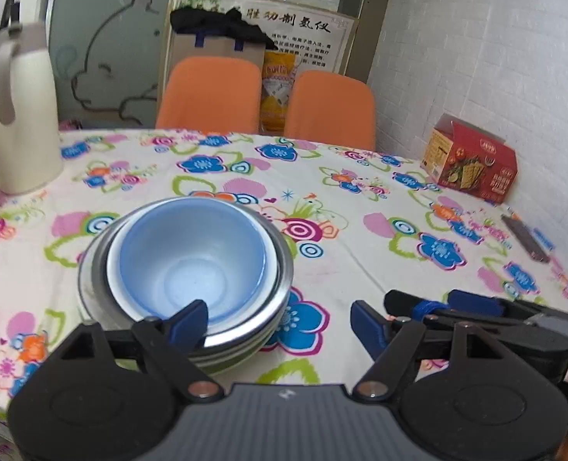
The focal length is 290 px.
the blue bowl seen at [191, 262] depth estimate - 21.5 cm
more distant of the spot at [240, 337] / the floral tablecloth seen at [342, 249] - The floral tablecloth seen at [342, 249]
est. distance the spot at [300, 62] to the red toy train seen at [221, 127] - Not in the image
